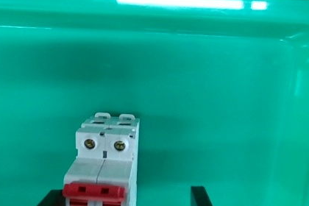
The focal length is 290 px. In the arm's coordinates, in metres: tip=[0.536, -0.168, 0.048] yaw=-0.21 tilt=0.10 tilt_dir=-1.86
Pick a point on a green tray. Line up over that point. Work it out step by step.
Green tray: at (262, 108)
Going straight down, the gripper lands at: (127, 197)
Offset right in the image: about 0.097 m
Offset up in the image: about 0.037 m
Image right, in the arm's axes = (cos(yaw), sin(yaw)) = (cos(-0.21), sin(-0.21)) = (0.978, -0.208)
Image up, in the arm's axes = (-sin(yaw), cos(yaw)) = (0.208, 0.978)
Move = offset right * image right + offset up * image up = 0.097 * (0.978, -0.208) + 0.037 * (0.208, 0.978) = (0.103, 0.016) m
Target = tip + move = (0.536, -0.168) + (0.103, 0.016) = (0.639, -0.152) m
Length of the move = sqrt(0.103^2 + 0.016^2) = 0.104 m
Already lined up (within 0.02 m)? 0.104 >= 0.02, so no
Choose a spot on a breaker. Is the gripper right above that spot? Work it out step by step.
Breaker: at (102, 181)
Going straight down, the gripper lands at: (127, 197)
Offset right in the image: about -0.011 m
Offset up in the image: about 0.015 m
Image right, in the arm's axes = (cos(yaw), sin(yaw)) = (cos(-0.21), sin(-0.21)) = (0.978, -0.208)
Image up, in the arm's axes = (-sin(yaw), cos(yaw)) = (0.208, 0.978)
Move = offset right * image right + offset up * image up = -0.011 * (0.978, -0.208) + 0.015 * (0.208, 0.978) = (-0.008, 0.017) m
Target = tip + move = (0.536, -0.168) + (-0.008, 0.017) = (0.528, -0.151) m
Length of the move = sqrt((-0.008)^2 + 0.017^2) = 0.019 m
Lined up (within 0.02 m)? 0.019 < 0.02, so yes
